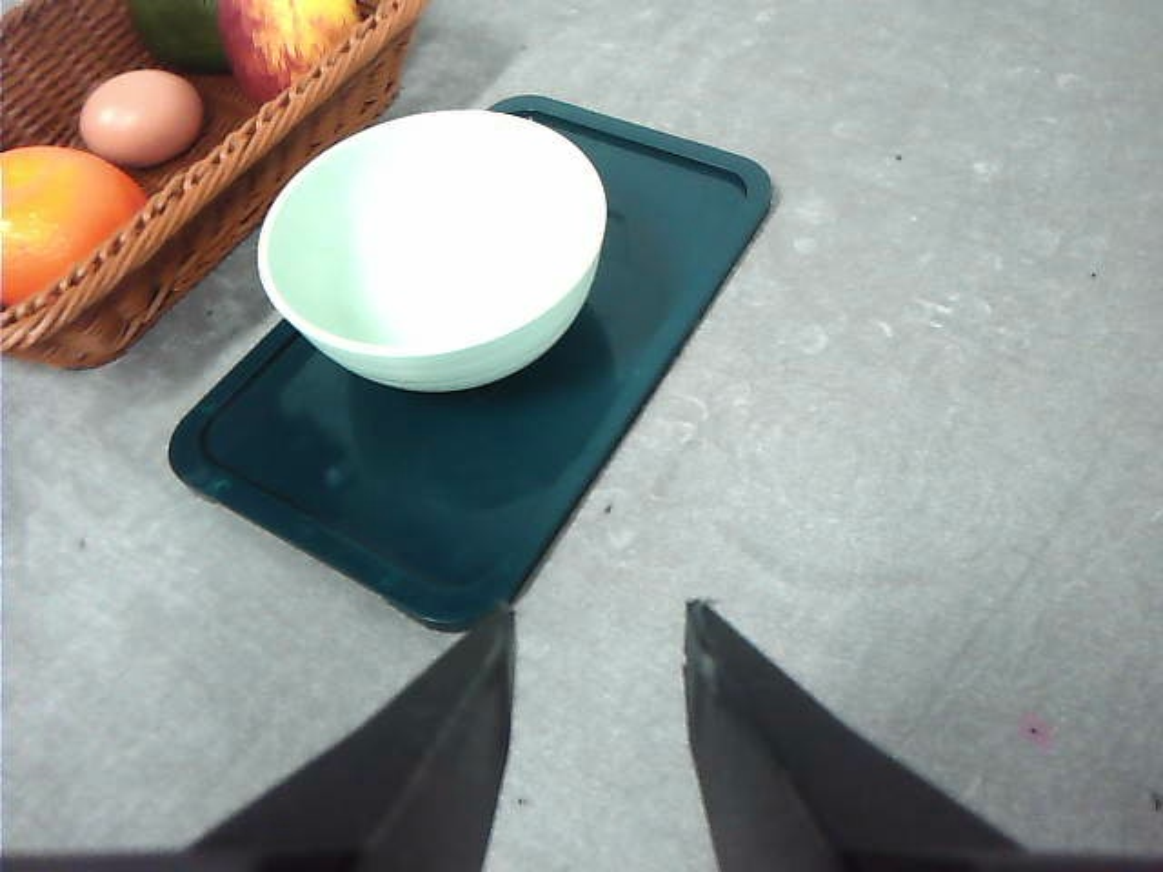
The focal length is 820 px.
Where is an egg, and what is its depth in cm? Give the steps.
Location: (142, 117)
Edges: (141, 69), (141, 166)
Apparent span = 166 - 69 = 97 px
Real span ≈ 4.6 cm
Distance from the camera = focal length × real span / apparent span = 820 × 4.6 / 97 = 38.9 cm
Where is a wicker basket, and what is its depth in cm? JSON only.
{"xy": [66, 46], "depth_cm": 43.7}
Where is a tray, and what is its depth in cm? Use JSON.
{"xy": [433, 498], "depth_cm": 31.7}
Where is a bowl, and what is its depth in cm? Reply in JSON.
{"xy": [429, 249], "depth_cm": 36.6}
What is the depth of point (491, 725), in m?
0.102
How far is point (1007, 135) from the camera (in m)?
0.411
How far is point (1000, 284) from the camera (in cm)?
36.0
